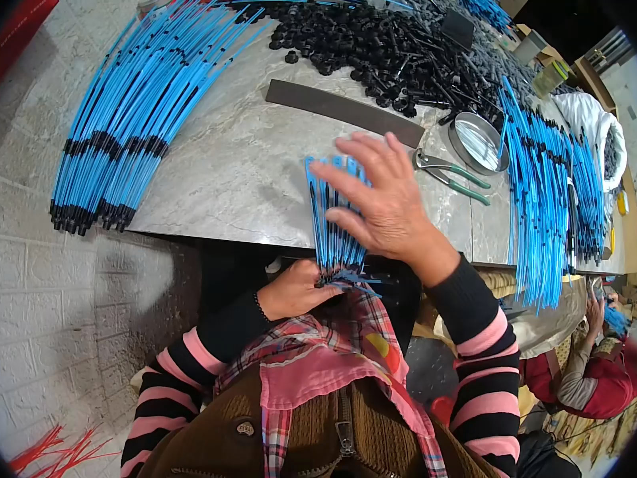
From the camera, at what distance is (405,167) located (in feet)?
0.805

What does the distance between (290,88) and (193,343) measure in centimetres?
38.7

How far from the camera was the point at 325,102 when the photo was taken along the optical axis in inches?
12.60

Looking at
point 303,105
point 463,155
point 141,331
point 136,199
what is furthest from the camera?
point 141,331

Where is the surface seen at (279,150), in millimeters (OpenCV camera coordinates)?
(-52, -121, 316)

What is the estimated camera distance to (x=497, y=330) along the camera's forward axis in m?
0.222

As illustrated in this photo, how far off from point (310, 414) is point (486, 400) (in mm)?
195

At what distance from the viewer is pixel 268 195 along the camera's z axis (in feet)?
1.001

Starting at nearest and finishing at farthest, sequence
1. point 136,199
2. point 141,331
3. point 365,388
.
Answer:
point 365,388 → point 136,199 → point 141,331

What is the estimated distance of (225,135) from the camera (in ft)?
1.021

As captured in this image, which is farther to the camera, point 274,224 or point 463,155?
point 463,155

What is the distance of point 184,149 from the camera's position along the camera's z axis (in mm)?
301

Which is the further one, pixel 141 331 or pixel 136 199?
pixel 141 331

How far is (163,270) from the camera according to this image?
2.219 ft

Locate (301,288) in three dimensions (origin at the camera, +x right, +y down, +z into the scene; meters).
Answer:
(-0.020, 0.060, 0.291)

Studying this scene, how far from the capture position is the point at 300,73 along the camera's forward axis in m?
0.341

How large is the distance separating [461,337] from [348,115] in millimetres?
341

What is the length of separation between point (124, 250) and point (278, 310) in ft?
1.509

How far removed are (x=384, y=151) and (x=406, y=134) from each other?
0.138 metres

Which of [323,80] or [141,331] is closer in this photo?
[323,80]

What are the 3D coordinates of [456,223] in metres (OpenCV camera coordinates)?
(0.213, -0.024, 0.334)

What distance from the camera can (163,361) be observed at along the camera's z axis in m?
0.248

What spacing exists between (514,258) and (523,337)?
12.72 inches
